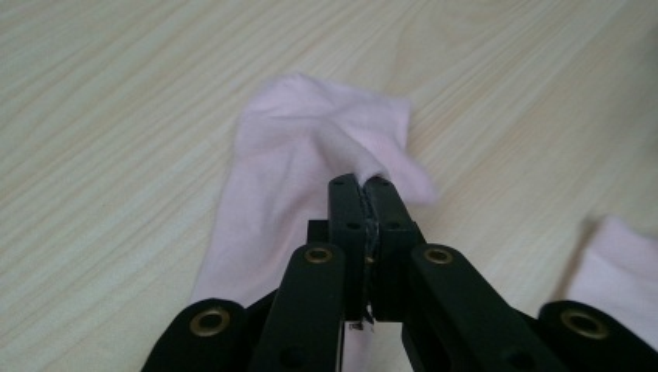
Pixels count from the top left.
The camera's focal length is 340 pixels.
The z-distance from the camera to point [255, 324] is 6.4 centimetres.
The z-distance from the camera to point [391, 146] is 14.9 centimetres.
The real-world distance between point [255, 324] and point [457, 253] is approximately 4.4 centimetres.
With point [559, 315] set to zero depth, point [225, 31] sits at 12.8 centimetres.
